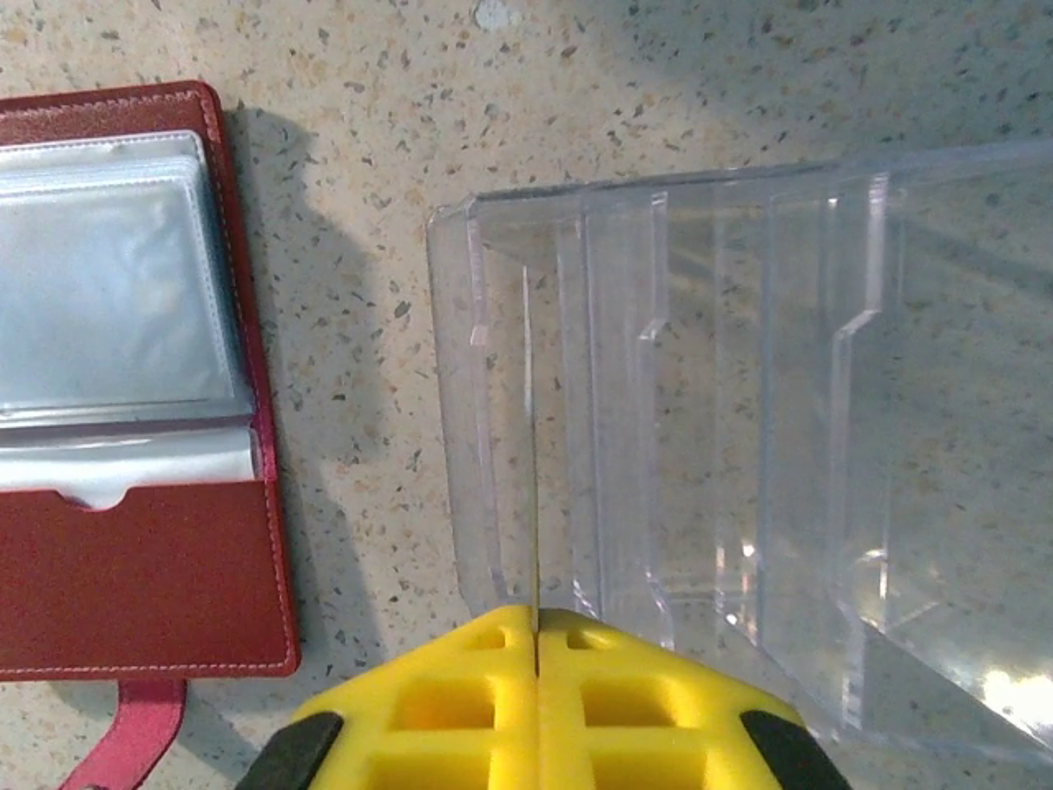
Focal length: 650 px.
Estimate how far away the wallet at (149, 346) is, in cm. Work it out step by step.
True size: about 16.1 cm
Edges: (149, 86), (149, 678)
Size in the image = 678 - 86 = 592 px
Distance from the camera = focal length * true size / size in the image = 650 * 16.1 / 592 = 17.7 cm
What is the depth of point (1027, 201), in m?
0.148
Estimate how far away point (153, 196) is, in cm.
15.1
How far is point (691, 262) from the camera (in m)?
0.157
